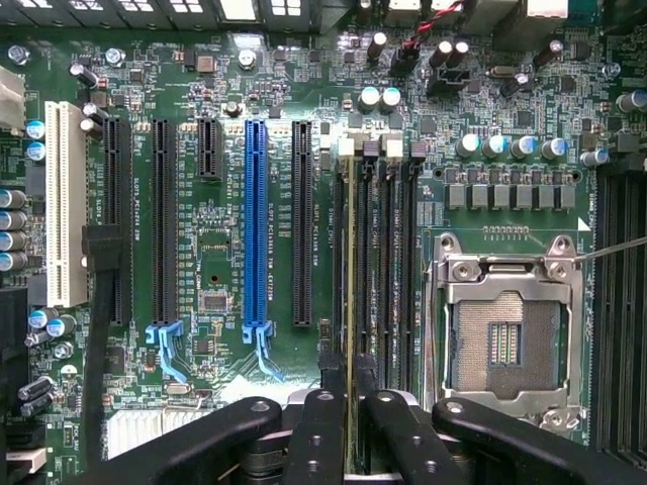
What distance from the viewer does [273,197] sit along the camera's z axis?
18.3 centimetres

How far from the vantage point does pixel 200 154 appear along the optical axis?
172 mm

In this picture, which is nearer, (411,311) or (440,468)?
(440,468)

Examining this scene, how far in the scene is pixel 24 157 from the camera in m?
0.178

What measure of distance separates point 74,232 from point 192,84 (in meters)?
0.084

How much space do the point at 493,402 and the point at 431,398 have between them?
0.029 m

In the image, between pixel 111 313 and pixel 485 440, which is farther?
pixel 111 313

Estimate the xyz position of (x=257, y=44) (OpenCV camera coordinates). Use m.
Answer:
(-0.030, -0.093, 0.181)

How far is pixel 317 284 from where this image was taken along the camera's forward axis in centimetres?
18.4

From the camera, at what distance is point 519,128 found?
0.613 ft

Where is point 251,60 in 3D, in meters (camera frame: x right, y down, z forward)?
(-0.032, -0.085, 0.179)

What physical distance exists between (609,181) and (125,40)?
23.2 centimetres

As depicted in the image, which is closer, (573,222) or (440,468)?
(440,468)

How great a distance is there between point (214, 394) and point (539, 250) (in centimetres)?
16.7

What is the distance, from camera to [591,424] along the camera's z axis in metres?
0.191

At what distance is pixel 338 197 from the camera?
181 millimetres

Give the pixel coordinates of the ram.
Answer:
[350,253]

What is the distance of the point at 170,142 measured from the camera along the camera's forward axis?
179mm
